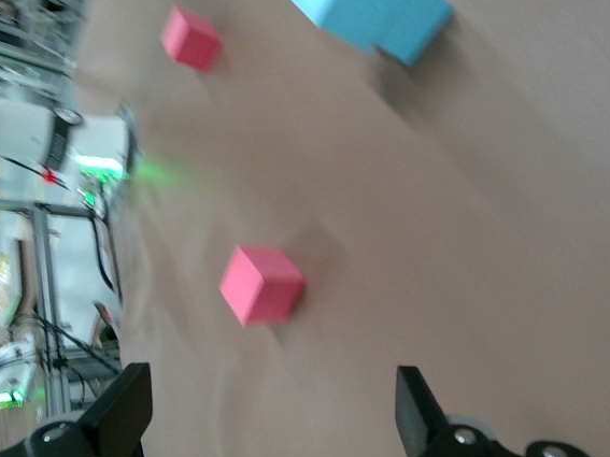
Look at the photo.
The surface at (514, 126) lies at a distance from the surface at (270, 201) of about 0.291 metres.
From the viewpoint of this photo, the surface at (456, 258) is 0.331 metres away.
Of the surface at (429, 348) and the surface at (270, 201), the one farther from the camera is the surface at (270, 201).
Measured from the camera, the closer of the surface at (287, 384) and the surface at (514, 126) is the surface at (514, 126).
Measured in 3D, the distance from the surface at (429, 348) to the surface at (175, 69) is 0.660 metres.
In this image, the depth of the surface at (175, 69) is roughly 0.753 metres.
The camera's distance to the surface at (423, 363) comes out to 0.343 metres.
